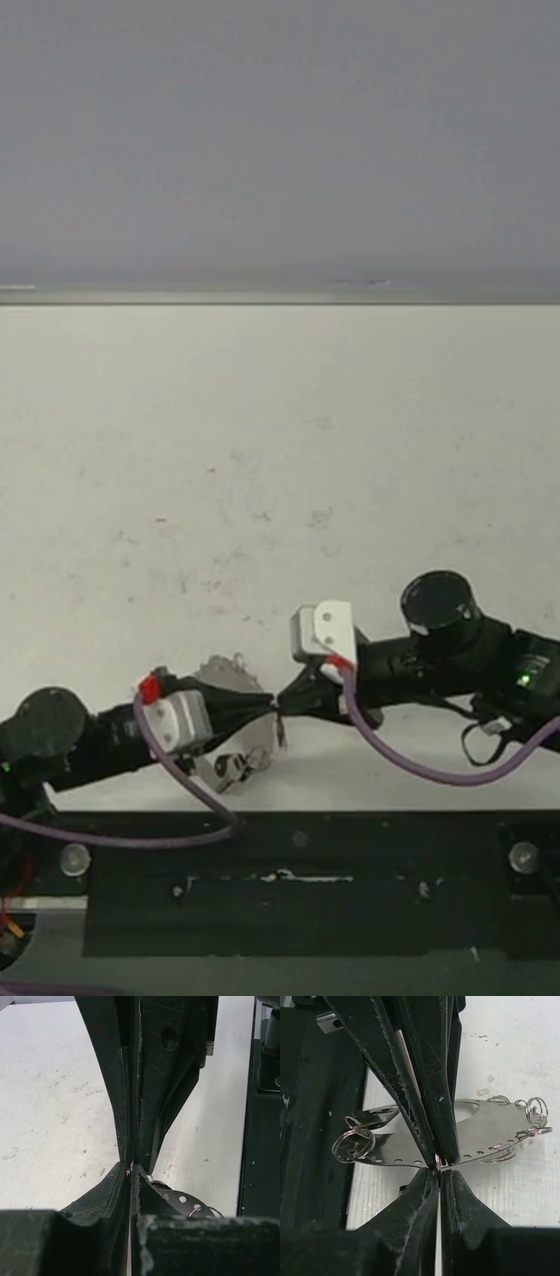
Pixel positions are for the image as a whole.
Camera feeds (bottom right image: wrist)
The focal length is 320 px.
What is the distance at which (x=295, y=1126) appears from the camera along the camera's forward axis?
0.946 feet

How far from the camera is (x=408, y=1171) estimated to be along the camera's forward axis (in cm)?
27.5

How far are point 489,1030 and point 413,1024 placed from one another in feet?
0.751

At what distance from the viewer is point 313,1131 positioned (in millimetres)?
287

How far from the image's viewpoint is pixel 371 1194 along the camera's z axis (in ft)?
0.885

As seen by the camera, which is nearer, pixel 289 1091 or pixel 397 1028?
pixel 397 1028

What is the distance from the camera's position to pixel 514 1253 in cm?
3.2

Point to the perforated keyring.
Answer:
(489, 1137)

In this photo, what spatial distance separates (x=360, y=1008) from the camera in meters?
0.112

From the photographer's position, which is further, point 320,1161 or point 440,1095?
point 320,1161

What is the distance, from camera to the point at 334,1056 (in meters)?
0.311

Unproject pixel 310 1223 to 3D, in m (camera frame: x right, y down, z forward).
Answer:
(-0.087, 0.070, 0.262)

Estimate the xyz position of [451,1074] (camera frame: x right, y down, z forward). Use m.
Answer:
(0.016, -0.030, 0.156)

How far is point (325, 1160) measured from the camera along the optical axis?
0.279 m

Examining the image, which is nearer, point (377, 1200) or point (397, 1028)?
point (397, 1028)

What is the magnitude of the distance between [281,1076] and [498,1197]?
0.732ft

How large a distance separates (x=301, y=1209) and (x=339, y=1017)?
0.194 m

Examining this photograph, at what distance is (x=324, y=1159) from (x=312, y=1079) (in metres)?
0.078
